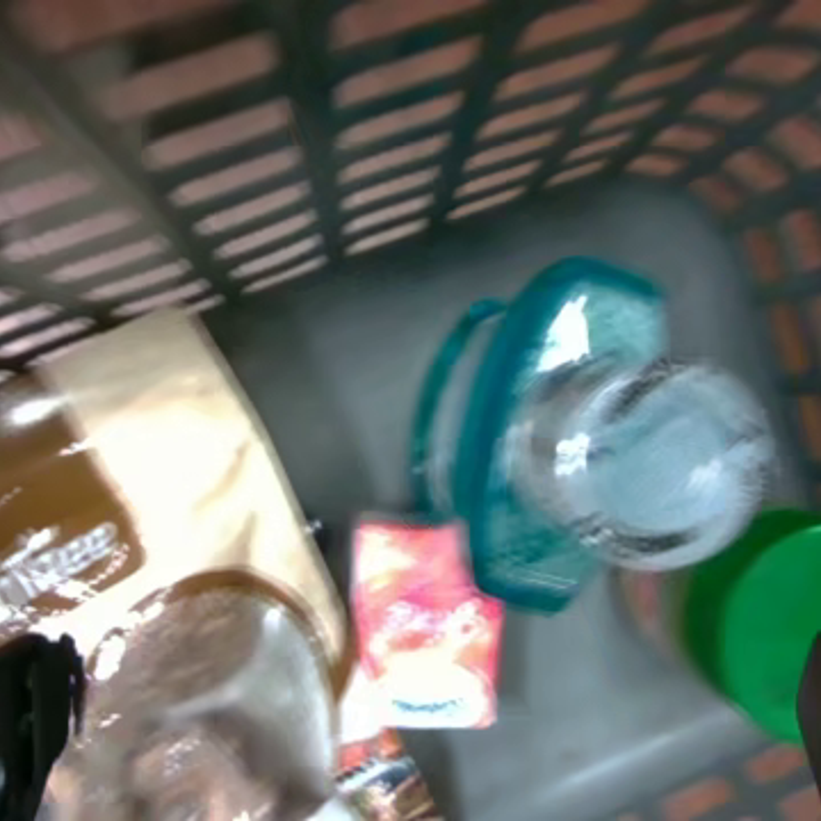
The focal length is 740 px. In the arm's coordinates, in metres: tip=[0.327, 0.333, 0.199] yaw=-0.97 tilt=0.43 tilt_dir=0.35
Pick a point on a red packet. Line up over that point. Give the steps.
Red packet: pixel (429, 623)
Where the gripper would land: (376, 484)
Offset right in the picture ≈ 0.017 m
Offset up in the picture ≈ -0.043 m
Picture right, in the arm's axes = (cos(yaw), sin(yaw)) = (cos(-0.97), sin(-0.97)) = (0.565, -0.825)
Picture up, in the arm's axes = (-sin(yaw), cos(yaw)) = (0.825, 0.565)
Move = offset right * picture right + offset up * picture up = 0.017 * (0.565, -0.825) + (-0.043) * (0.825, 0.565) = (-0.026, -0.038) m
Goal = tip + move = (0.327, 0.333) + (-0.026, -0.038) = (0.301, 0.295) m
Length of the move = sqrt((-0.026)^2 + (-0.038)^2) = 0.046 m
Lined up before moving (within 0.02 m)? 0.046 >= 0.02, so no
